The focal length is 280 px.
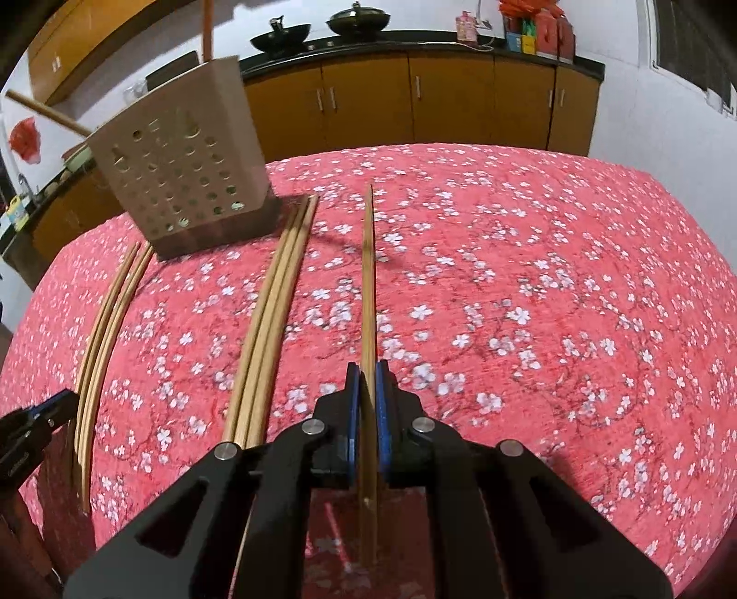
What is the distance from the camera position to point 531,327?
136mm

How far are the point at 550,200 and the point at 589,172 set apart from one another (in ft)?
0.489

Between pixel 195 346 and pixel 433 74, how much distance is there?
1.356 meters

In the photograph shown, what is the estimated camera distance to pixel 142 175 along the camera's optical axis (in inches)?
5.90

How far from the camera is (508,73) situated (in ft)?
2.964

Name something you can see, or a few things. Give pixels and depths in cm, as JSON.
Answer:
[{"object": "single chopstick", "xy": [367, 277], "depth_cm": 16.8}]

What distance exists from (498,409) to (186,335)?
0.183 m

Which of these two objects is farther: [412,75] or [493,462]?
[412,75]

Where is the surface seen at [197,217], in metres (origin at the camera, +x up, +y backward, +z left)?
(0.066, -0.193, 0.137)

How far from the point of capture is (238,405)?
0.123 m

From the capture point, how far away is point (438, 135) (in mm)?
1189

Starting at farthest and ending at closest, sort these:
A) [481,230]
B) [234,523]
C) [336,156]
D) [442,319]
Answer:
1. [336,156]
2. [481,230]
3. [442,319]
4. [234,523]

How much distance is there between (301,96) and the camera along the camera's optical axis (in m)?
0.990

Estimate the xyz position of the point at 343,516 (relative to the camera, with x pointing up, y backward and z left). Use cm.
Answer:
(-8.8, -9.0, 1.0)

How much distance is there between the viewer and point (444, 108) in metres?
1.077

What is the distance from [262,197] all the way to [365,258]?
0.324 feet

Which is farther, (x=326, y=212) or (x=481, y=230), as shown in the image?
(x=326, y=212)

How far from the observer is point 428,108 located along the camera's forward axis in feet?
3.541
